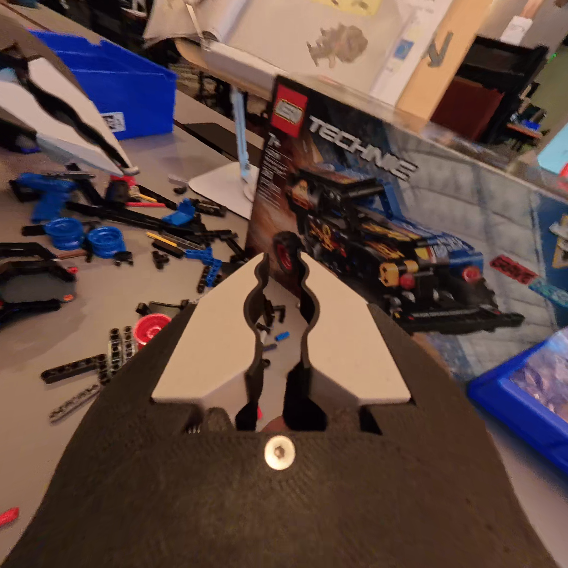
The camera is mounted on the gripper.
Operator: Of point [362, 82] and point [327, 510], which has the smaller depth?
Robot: Point [327, 510] is closer.
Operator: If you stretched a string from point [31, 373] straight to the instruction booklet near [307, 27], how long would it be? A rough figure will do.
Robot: Around 17 in, point to point.
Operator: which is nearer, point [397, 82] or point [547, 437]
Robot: That's point [547, 437].
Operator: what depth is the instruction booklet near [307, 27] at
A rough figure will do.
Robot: I'd say 11 in.
